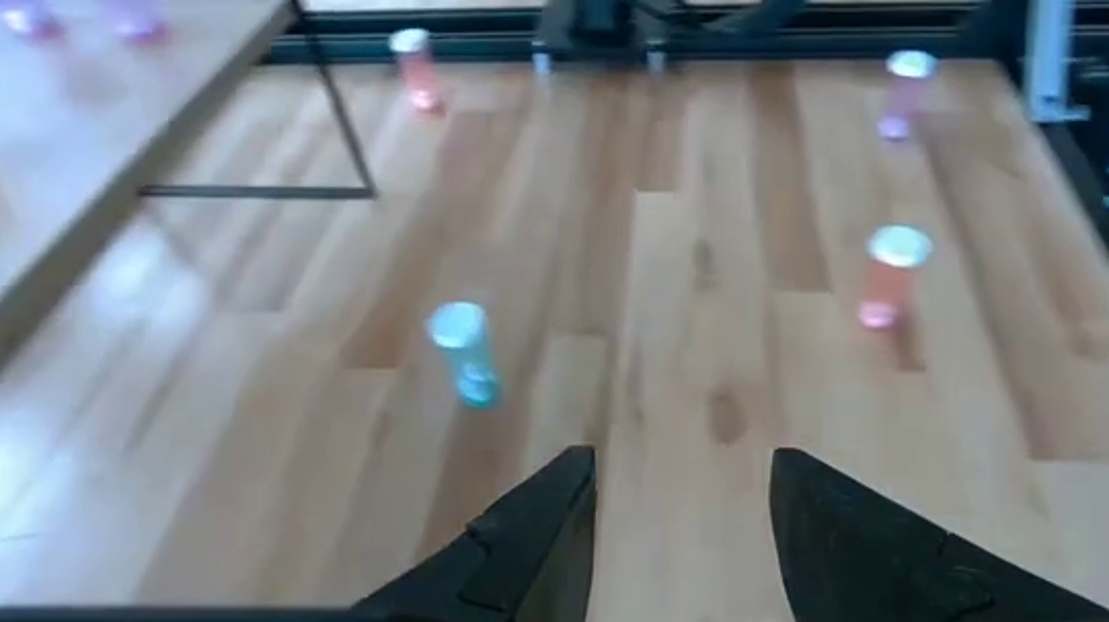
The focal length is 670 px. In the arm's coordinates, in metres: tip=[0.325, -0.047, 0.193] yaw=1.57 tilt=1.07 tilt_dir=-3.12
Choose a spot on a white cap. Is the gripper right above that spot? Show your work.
White cap: at (898, 245)
Going straight down, the gripper lands: below the image
Gap right in the image ≈ 0.127 m
Gap up in the image ≈ 0.229 m
Image right, in the arm's axes = (cos(yaw), sin(yaw)) = (cos(1.57), sin(1.57)) = (0.001, 1.000)
Image up, in the arm's axes = (-sin(yaw), cos(yaw)) = (-1.000, 0.001)
Move = gap right × image right + gap up × image up = 0.127 × (0.001, 1.000) + 0.229 × (-1.000, 0.001) = (-0.229, 0.127) m
New position = tip + move = (0.325, -0.047) + (-0.229, 0.127) = (0.096, 0.080) m
Length of the move = √((-0.229)² + 0.127²) = 0.262 m
Lined up (within 0.02 m)? 0.262 ≥ 0.02, so no
